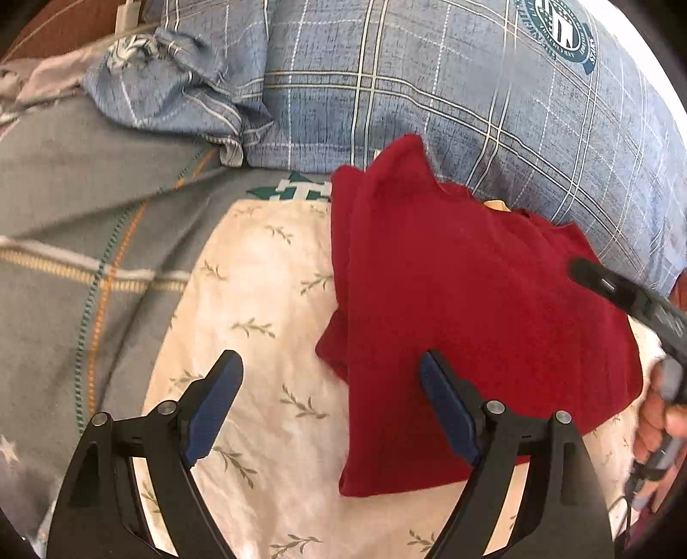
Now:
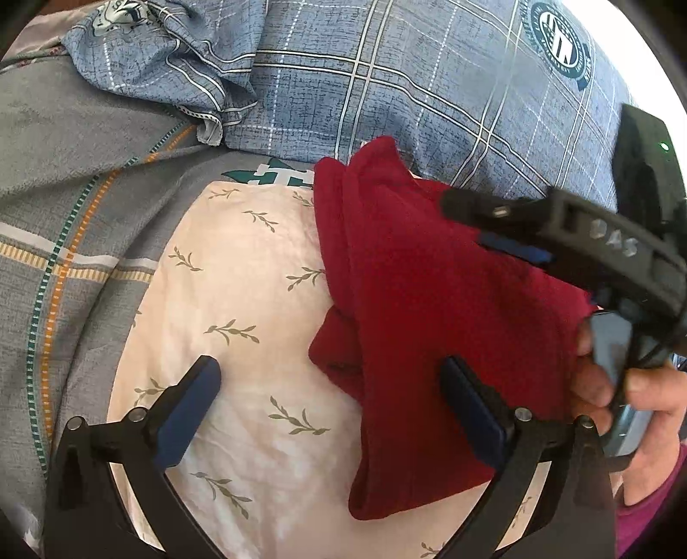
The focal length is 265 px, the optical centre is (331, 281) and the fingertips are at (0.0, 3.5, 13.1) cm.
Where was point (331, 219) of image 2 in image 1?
[343, 228]
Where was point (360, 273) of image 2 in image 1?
[358, 279]
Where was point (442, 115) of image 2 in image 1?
[448, 117]
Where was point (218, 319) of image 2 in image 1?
[240, 320]
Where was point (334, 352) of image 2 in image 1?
[336, 348]
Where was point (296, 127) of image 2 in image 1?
[312, 142]
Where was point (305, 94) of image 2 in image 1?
[316, 111]
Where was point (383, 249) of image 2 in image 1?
[383, 256]
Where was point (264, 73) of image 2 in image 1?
[275, 94]
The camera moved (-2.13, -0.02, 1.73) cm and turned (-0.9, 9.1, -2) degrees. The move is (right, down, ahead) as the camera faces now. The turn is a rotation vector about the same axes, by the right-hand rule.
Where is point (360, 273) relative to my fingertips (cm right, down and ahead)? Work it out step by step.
Same point in image 1: (358, 279)
Lens distortion: small
With the camera's turn undone = (358, 279) rotated by (0.9, -9.1, 2) degrees = (316, 275)
Parallax in x = 316 - 360 = -44 px
Pixels from centre = 316 - 331 = -15 px
Depth = (focal length * move right - pixels from centre * move ahead) / parallax = (265 * (-2.13) - (-15) * 1.73) / (-44) = (-564.45 - (-25.95)) / (-44) = -538.5 / (-44) = 12.2 cm
Right of the camera = (x - centre x) * depth / focal length = (360 - 331) * 12.2 / 265 = 1.3 cm
Down from the camera = (y - centre y) * depth / focal length = (273 - 281) * 12.2 / 265 = -0.4 cm
From the fingertips = (right, down, depth) - fingertips = (1.3, -0.4, 12.2) - (0.0, 3.5, 13.1) = (1.3, -3.9, -0.9) cm
Would the fingertips close on that exact spot? no
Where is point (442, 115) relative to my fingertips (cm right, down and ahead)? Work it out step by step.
Same point in image 1: (448, 117)
Lens distortion: too large to triangulate
Estimated depth ~ 21.7 cm
Right of the camera ~ 11.5 cm
Down from the camera ~ -17.1 cm
From the fingertips = (right, down, depth) - fingertips = (11.5, -17.1, 21.7) - (0.0, 3.5, 13.1) = (11.5, -20.6, 8.6) cm
Would the fingertips close on that exact spot? no
